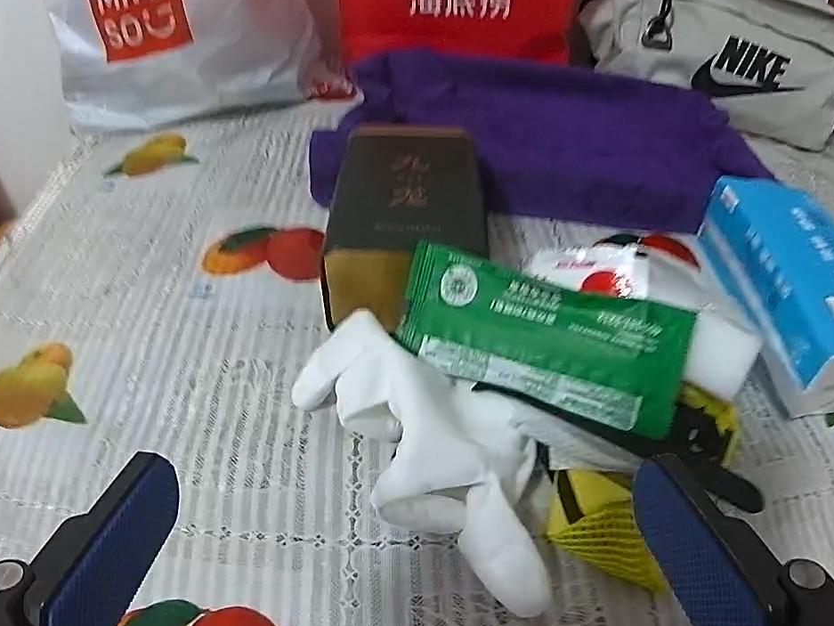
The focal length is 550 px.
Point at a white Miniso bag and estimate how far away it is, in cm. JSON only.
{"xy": [176, 10], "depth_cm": 36.2}
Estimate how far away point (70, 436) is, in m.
0.23
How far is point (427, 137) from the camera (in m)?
0.32
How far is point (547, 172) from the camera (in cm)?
34.5
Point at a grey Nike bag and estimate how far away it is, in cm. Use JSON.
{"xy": [661, 18], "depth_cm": 46.2}
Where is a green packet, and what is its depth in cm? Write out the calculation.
Location: (596, 356)
Endpoints: (527, 393), (556, 287)
Span in pixels = √((556 − 527)² + (393 − 287)²) = 110 px
Real span ≈ 4.6 cm
Distance = focal length × real span / span in pixels = 550 × 4.6 / 110 = 23.0 cm
